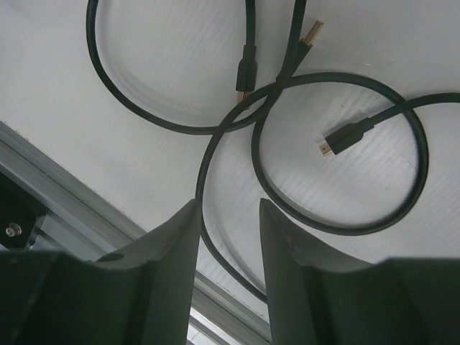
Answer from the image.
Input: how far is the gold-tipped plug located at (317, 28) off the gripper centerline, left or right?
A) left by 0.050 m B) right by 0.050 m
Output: B)
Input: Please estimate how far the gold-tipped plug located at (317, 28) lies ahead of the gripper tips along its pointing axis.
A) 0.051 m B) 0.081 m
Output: B)
